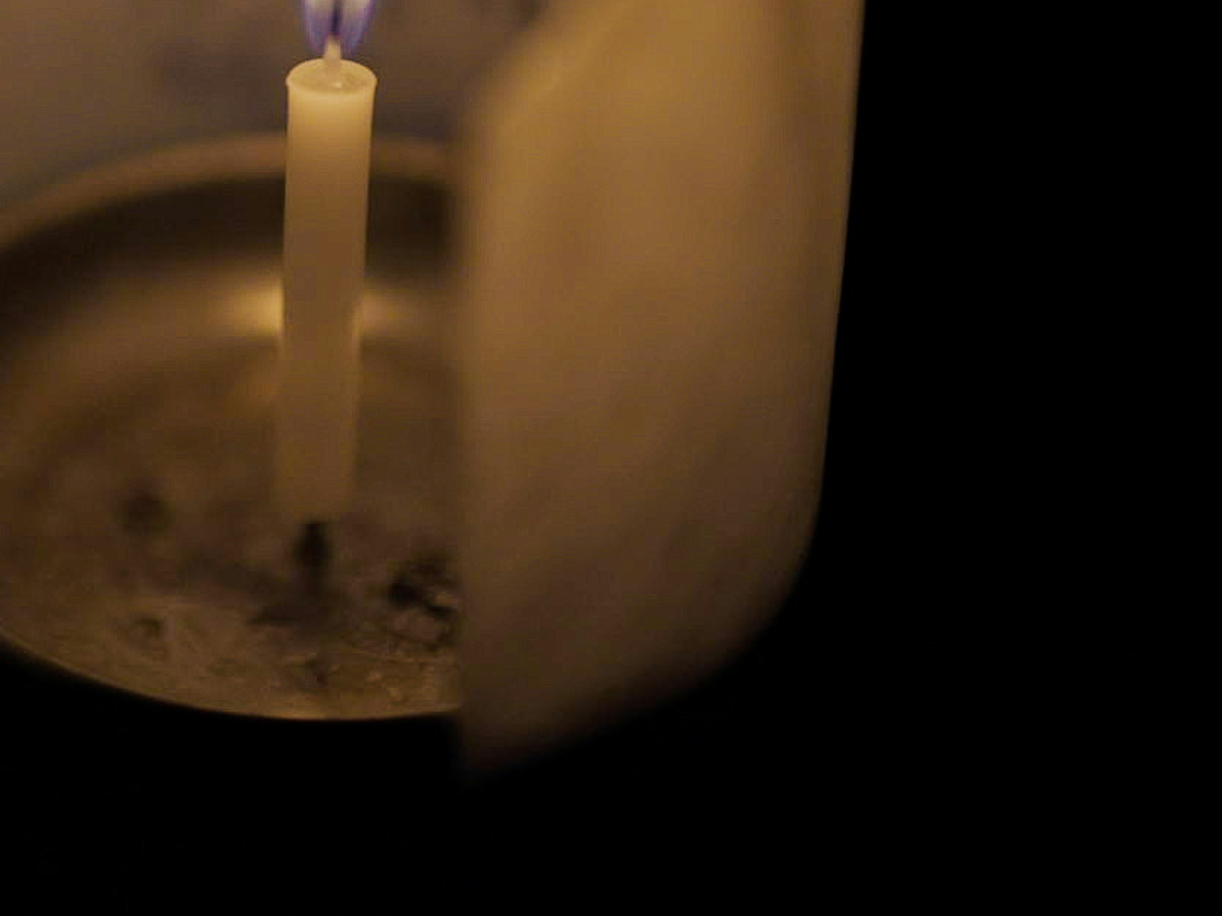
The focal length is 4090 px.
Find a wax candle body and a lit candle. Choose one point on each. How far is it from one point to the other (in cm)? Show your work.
Wax candle body: at (322, 284), depth ≈ 26.0 cm
Lit candle: at (330, 130), depth ≈ 25.6 cm
Difference across the image ≈ 1.0 cm
Depth difference = 26.0 - 25.6 = 0.4 cm
Total distance = sqrt(difference across the image^2 + depth difference^2) = sqrt(1.0^2 + 0.4^2) = 1.1 cm
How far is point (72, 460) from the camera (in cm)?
28.2
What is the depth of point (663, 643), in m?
0.244
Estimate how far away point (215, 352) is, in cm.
29.5
